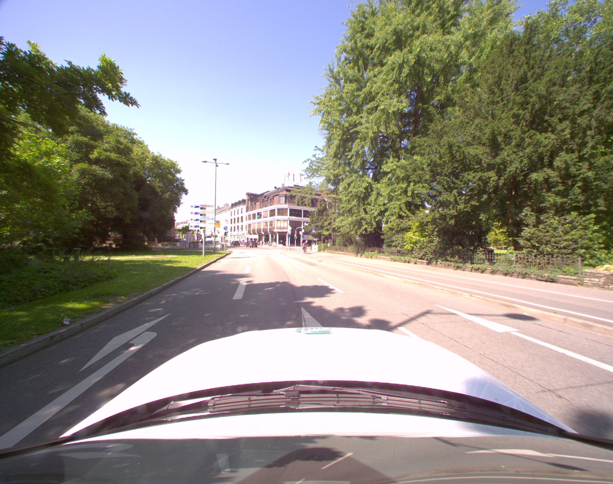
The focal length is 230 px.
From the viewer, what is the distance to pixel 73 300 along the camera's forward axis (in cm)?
520

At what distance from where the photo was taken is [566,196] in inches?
338

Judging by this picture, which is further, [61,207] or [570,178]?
[570,178]

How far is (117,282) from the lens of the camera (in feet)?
24.5

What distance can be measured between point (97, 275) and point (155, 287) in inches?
78.1

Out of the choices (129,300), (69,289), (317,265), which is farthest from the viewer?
(317,265)

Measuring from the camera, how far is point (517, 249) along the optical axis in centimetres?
1130

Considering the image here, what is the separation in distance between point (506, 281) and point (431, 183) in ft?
16.3

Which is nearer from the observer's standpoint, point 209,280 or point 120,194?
point 209,280

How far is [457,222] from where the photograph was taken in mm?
12873

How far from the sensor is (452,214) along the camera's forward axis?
34.4ft

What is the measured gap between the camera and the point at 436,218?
14.4 meters

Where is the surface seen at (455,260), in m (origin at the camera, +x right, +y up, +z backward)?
(8.07, -1.08, -12.82)

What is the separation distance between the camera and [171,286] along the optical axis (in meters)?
8.18

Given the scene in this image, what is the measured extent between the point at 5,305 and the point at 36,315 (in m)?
1.30

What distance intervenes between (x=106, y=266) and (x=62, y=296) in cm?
440

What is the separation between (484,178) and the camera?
9.66 metres

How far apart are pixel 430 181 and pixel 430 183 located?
0.17 meters

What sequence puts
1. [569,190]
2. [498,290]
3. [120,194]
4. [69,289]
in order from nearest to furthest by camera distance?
[69,289] < [498,290] < [569,190] < [120,194]

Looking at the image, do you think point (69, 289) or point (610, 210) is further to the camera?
point (610, 210)

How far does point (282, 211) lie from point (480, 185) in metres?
57.0

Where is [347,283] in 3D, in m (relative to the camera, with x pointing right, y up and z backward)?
(1.40, -1.62, -8.77)

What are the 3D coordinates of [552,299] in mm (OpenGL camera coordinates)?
(6194, -1488, -5878)
